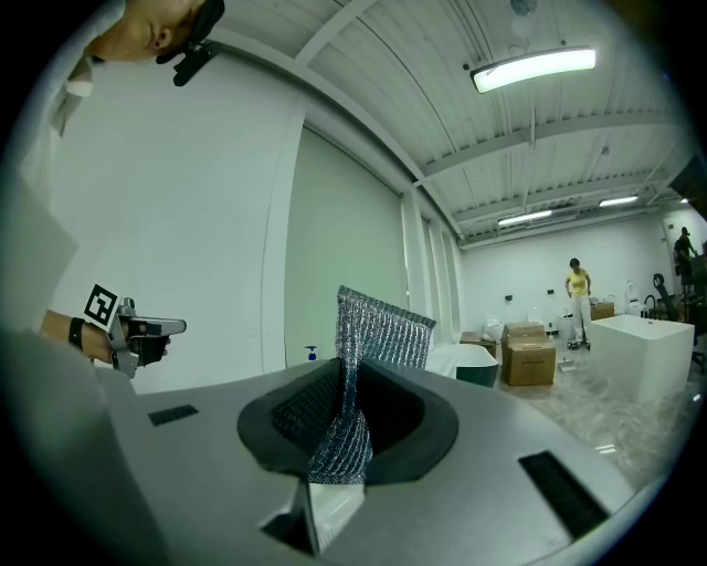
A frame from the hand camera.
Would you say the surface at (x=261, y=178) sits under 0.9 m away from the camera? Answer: yes
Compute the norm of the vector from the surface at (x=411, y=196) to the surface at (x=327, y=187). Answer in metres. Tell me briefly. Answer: Best guess: 1.32 m.
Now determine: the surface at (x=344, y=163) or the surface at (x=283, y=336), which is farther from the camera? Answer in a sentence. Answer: I'd go with the surface at (x=344, y=163).
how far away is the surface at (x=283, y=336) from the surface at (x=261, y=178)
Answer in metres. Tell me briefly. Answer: Roughly 0.71 m in a straight line.
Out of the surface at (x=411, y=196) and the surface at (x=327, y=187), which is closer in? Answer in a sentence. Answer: That would be the surface at (x=327, y=187).
